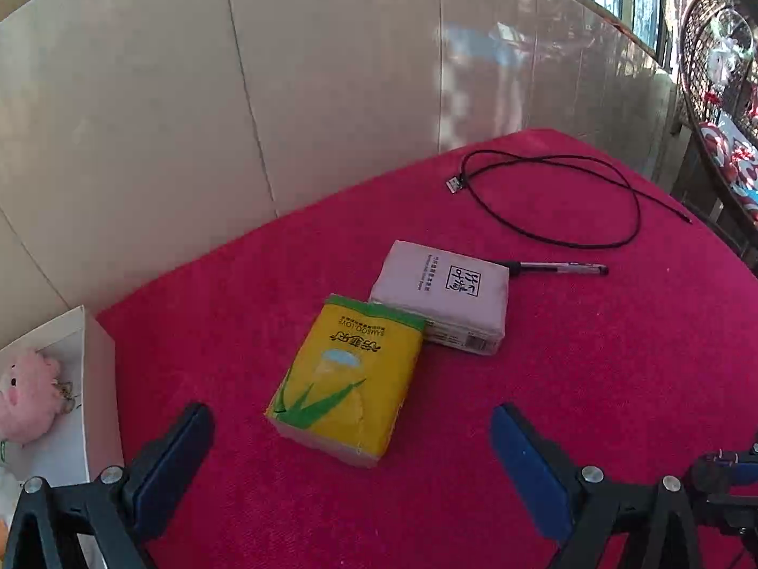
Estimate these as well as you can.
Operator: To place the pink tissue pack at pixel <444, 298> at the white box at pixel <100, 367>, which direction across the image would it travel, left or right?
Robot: left
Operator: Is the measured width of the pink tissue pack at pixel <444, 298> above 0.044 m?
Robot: yep
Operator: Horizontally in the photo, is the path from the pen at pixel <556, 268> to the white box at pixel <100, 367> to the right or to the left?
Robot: left
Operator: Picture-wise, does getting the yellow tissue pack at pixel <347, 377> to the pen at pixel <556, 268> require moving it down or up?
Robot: up
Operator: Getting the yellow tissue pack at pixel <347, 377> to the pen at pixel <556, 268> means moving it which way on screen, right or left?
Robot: right
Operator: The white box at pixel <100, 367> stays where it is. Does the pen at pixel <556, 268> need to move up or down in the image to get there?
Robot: down
